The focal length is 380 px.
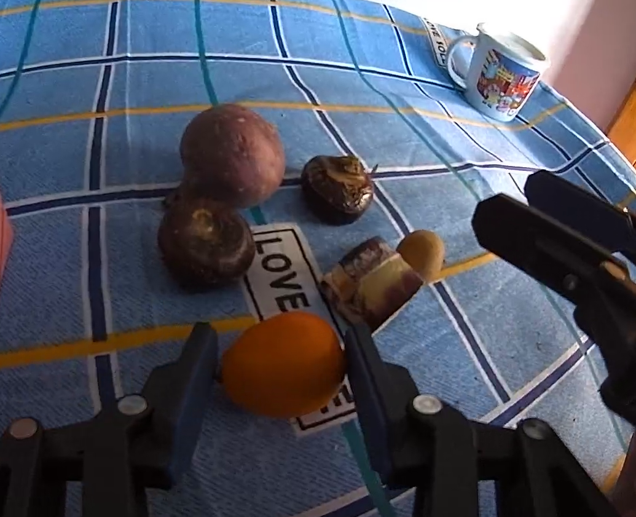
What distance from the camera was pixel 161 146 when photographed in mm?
190

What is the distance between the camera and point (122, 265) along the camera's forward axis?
5.40 inches

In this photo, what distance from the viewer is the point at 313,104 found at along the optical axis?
0.27 metres

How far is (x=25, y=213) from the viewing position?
0.444ft

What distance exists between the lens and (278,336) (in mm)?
109

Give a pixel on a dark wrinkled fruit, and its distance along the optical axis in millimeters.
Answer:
(337,187), 181 millimeters

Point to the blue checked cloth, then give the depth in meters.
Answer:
(58, 95), 0.195 meters

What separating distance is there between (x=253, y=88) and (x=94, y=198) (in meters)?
0.16

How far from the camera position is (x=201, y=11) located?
0.28m

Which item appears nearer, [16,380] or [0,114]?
[16,380]

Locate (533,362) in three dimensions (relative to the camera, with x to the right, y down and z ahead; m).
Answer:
(0.113, 0.055, 0.168)

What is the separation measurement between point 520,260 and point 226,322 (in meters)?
0.10

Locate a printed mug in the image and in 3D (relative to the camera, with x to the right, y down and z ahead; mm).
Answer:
(503, 74), at (214, -201, 349)

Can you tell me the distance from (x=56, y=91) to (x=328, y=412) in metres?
0.26

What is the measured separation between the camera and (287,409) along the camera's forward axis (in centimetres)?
10.8

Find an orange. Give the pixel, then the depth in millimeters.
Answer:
(285, 366), 104 millimeters

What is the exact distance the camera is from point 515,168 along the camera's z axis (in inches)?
12.15

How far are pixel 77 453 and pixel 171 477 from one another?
2.1cm

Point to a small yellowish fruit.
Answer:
(423, 252)

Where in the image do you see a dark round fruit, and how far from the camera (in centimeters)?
(205, 243), 13.4 centimeters

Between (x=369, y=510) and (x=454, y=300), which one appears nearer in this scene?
(x=369, y=510)

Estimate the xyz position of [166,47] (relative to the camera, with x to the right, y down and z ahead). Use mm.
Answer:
(-121, -173, 255)

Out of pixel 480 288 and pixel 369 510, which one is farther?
pixel 480 288
